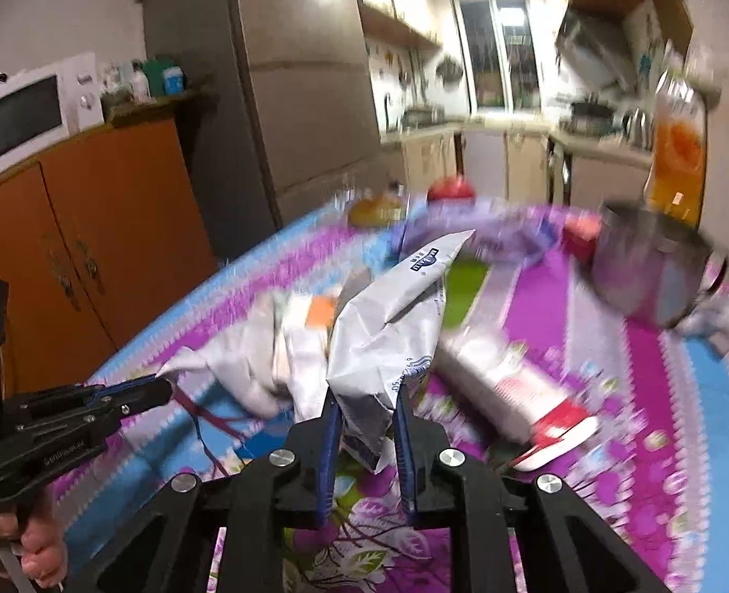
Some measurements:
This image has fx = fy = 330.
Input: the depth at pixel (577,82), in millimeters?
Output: 2019 mm
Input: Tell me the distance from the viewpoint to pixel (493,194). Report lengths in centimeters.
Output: 270.4 cm
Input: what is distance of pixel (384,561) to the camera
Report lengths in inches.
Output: 4.9 in
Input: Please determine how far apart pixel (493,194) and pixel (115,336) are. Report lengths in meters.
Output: 2.928 m
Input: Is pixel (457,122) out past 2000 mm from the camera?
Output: yes
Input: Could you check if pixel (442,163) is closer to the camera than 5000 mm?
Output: yes
